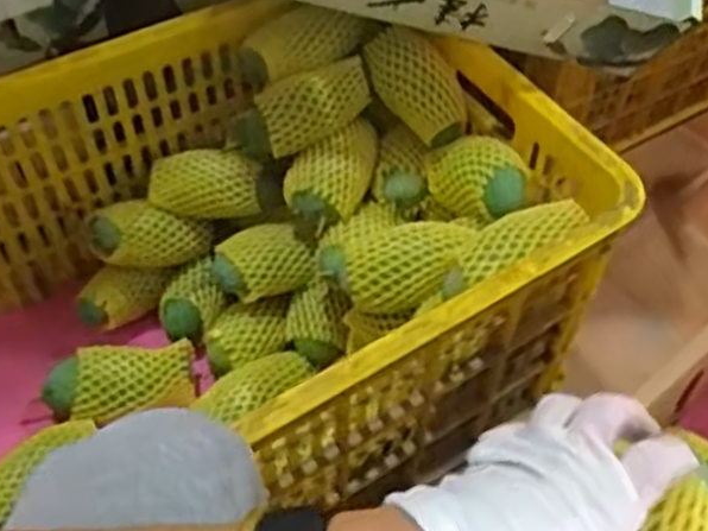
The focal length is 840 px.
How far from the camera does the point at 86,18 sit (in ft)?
2.829

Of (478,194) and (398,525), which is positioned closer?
(398,525)

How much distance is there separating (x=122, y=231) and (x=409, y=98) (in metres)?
0.321

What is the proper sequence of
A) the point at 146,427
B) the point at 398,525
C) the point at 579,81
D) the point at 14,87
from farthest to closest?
1. the point at 579,81
2. the point at 14,87
3. the point at 146,427
4. the point at 398,525

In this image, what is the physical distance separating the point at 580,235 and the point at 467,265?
9.4cm

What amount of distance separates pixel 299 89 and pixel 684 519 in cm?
54.0

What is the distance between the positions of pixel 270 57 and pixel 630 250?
520 millimetres

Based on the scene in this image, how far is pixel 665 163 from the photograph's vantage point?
1138mm

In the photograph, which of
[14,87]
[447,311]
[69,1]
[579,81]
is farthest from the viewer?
[579,81]

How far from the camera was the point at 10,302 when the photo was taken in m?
0.910

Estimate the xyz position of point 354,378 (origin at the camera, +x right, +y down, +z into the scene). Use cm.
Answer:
(0.1, 7.4, 56.6)

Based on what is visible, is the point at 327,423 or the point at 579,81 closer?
the point at 327,423

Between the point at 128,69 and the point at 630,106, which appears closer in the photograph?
the point at 128,69

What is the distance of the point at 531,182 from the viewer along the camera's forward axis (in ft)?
2.546

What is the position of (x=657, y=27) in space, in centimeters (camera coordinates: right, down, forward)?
(27.2, -21.3, 73.1)

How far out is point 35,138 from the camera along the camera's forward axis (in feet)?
2.623

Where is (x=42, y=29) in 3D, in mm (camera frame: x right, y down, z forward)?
(-314, -240, 856)

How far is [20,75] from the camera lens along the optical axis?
2.415 feet

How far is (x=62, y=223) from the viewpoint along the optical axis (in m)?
0.881

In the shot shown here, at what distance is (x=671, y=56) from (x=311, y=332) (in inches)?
22.94

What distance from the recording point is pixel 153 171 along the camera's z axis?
2.859 feet

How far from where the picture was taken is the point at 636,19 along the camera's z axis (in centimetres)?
70.8

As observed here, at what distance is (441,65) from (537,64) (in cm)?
21.1
